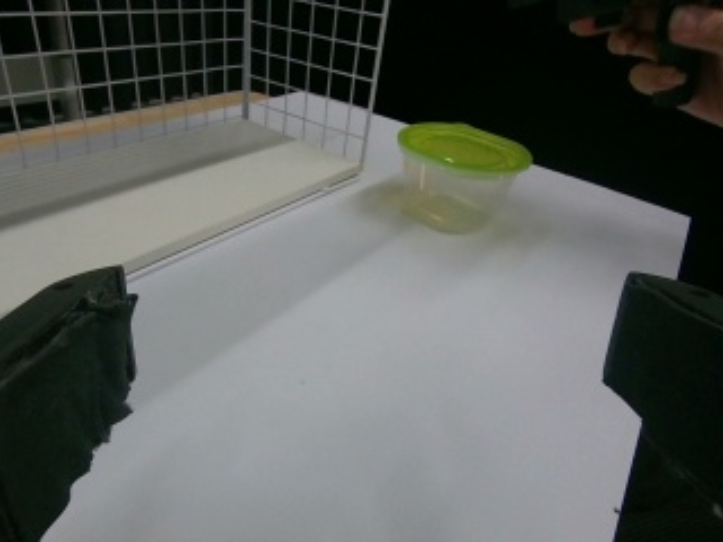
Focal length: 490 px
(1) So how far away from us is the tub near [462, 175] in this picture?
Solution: Estimated at 36.0 cm.
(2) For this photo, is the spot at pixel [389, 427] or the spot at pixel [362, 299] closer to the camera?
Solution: That would be the spot at pixel [389, 427].
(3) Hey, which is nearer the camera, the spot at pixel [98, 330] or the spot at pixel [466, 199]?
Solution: Should be the spot at pixel [98, 330].
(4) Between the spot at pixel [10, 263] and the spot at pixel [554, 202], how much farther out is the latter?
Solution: About 23.2 cm.
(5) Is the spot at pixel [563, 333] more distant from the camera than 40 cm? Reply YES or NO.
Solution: NO
